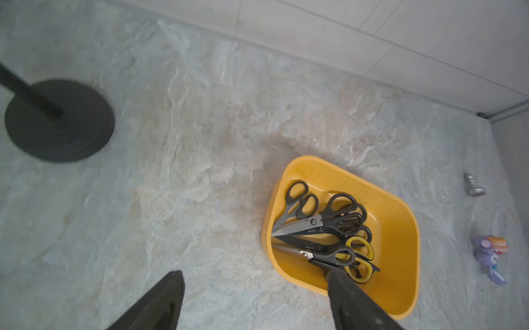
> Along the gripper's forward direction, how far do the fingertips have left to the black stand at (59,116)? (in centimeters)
17.3 cm
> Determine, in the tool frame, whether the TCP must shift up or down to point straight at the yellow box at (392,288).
down
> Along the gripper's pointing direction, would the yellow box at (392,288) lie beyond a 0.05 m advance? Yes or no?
yes
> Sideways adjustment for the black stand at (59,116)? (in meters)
left: 0.247 m
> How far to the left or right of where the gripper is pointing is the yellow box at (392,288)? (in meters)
right: 0.207 m
